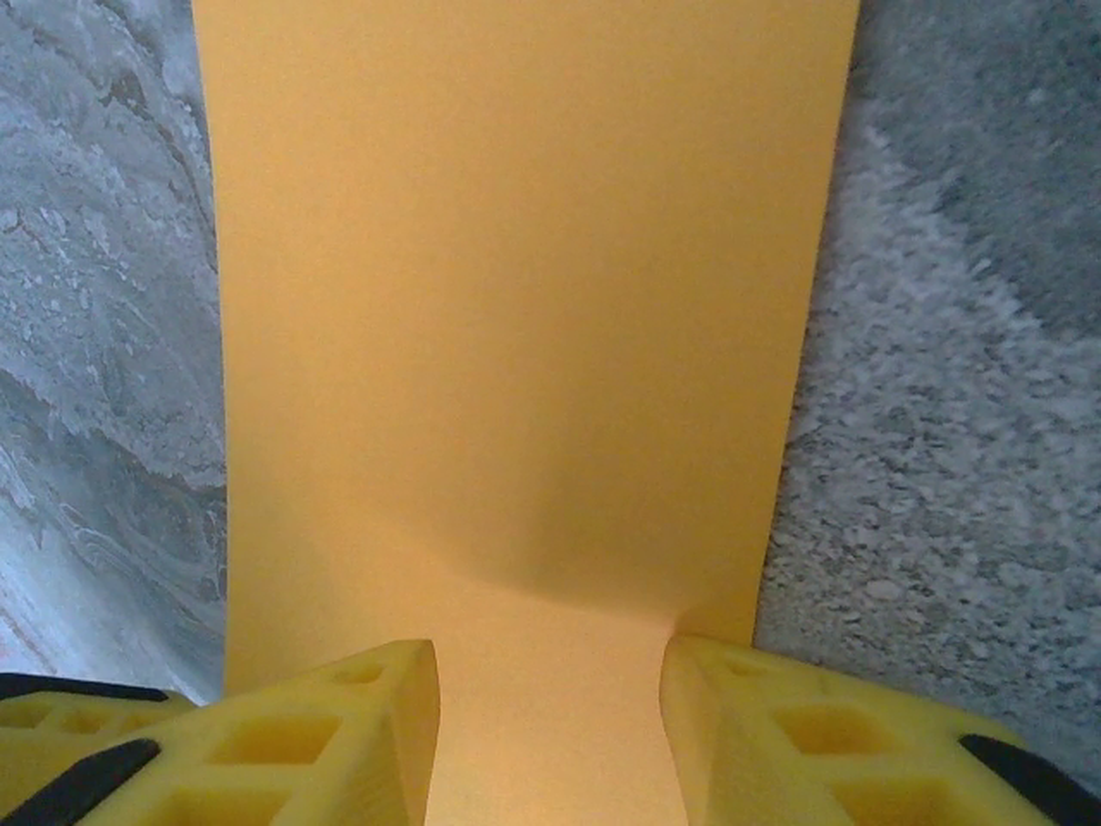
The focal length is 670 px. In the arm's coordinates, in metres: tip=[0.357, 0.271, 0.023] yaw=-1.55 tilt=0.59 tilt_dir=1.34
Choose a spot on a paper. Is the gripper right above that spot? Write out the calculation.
Paper: pixel (518, 310)
Spot straight below the gripper: (586, 640)
Offset right in the image ≈ -0.008 m
Offset up in the image ≈ 0.048 m
Image right, in the arm's axes = (cos(yaw), sin(yaw)) = (cos(-1.55), sin(-1.55)) = (0.021, -1.000)
Image up, in the arm's axes = (-sin(yaw), cos(yaw)) = (1.000, 0.021)
Move = offset right * image right + offset up * image up = -0.008 * (0.021, -1.000) + 0.048 * (1.000, 0.021) = (0.048, 0.009) m
New position = tip + move = (0.357, 0.271) + (0.048, 0.009) = (0.405, 0.280) m
Distance to move = sqrt(0.048^2 + 0.009^2) = 0.049 m
Lined up (within 0.02 m)? 0.049 >= 0.02, so no
